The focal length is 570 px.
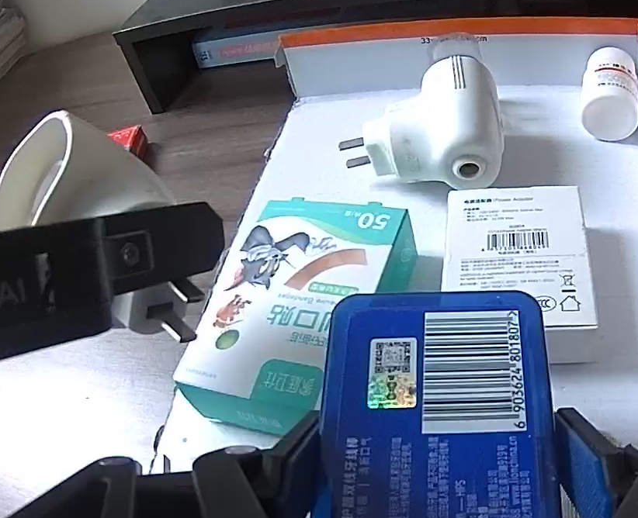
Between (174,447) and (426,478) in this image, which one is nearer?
(426,478)

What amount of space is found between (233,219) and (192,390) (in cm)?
12.8

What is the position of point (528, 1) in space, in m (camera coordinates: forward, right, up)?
(0.311, 0.120, 0.159)

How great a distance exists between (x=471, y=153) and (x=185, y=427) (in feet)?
0.571

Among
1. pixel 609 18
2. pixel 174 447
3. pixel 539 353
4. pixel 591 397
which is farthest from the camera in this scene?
pixel 609 18

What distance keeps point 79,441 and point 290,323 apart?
5.04 inches

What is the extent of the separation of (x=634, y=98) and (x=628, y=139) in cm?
2.7

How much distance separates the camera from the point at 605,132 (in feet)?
0.908

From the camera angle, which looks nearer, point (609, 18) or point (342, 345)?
point (342, 345)

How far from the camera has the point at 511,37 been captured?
0.315 m

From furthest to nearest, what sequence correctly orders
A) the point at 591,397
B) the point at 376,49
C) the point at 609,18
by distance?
the point at 376,49, the point at 609,18, the point at 591,397

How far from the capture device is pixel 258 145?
364 millimetres

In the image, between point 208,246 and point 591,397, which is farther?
point 591,397

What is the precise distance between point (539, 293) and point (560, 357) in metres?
0.026

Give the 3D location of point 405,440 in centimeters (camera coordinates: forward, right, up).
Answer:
(11.7, 1.7, -3.8)

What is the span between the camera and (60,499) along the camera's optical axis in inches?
3.09

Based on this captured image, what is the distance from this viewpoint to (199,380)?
21.4 centimetres

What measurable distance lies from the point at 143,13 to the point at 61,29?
0.349 metres

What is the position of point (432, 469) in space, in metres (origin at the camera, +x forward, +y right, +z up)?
(0.111, 0.022, -0.043)

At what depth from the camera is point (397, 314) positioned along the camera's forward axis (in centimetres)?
13.9

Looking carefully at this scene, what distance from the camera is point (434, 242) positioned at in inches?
10.52

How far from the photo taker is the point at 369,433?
0.120 m

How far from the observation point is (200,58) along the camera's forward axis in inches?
18.04
